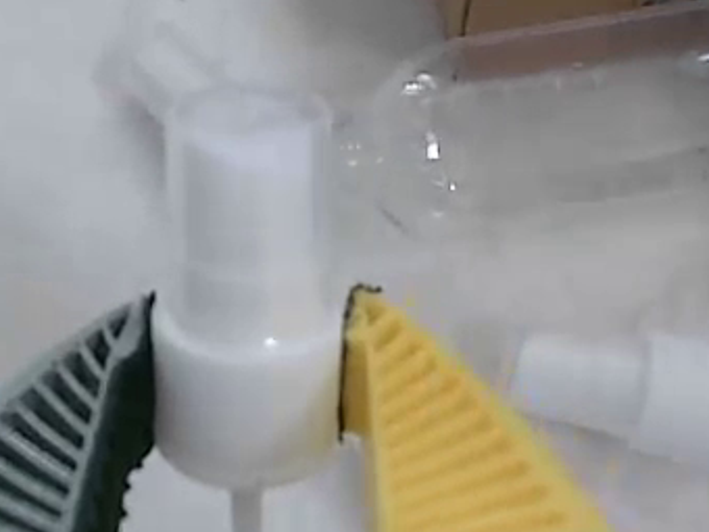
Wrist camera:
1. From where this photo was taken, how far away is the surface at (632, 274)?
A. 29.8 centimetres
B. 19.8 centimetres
B.
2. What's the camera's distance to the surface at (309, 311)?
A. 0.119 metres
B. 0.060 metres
A.
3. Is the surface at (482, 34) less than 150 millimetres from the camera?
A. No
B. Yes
A.
